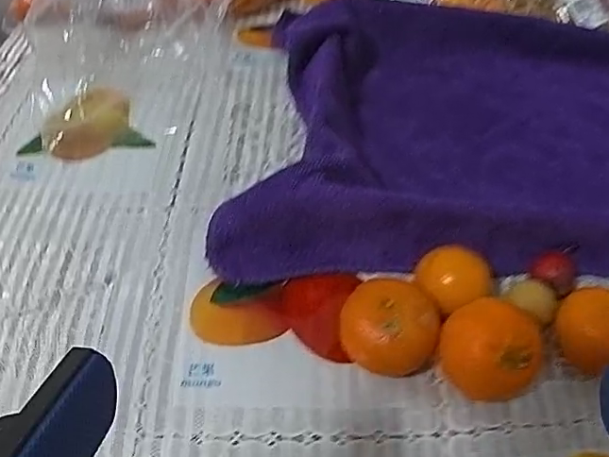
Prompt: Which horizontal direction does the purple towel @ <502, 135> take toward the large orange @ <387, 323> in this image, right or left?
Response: left

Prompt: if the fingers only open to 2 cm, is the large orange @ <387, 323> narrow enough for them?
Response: no

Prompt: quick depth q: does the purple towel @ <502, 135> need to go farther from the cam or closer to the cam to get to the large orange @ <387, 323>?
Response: closer

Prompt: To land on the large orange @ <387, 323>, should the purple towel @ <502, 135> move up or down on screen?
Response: down

